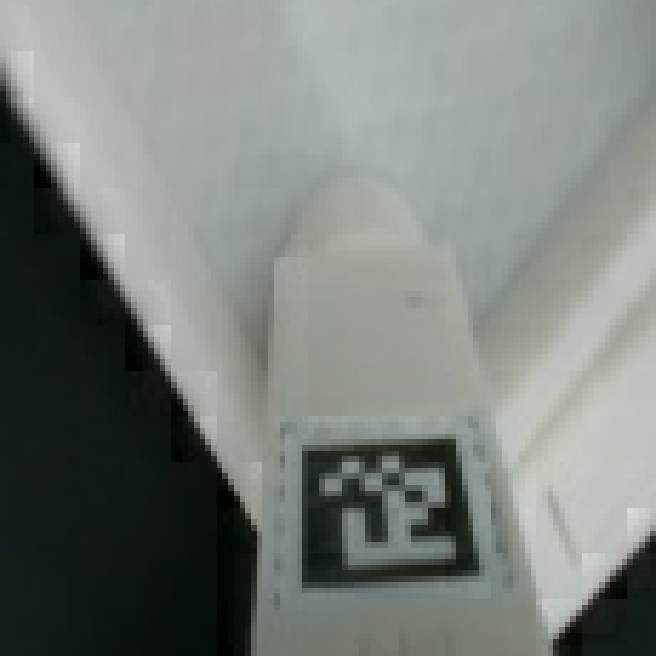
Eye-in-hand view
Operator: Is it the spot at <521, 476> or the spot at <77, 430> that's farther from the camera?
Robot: The spot at <77, 430>
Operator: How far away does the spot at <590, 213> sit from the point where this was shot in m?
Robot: Approx. 0.176 metres
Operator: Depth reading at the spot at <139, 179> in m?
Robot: Approx. 0.175 metres
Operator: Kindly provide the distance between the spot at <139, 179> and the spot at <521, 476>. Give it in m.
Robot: Approx. 0.079 metres
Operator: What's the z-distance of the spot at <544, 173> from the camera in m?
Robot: Approx. 0.184 metres
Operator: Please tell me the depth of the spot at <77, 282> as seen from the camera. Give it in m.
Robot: Approx. 0.186 metres
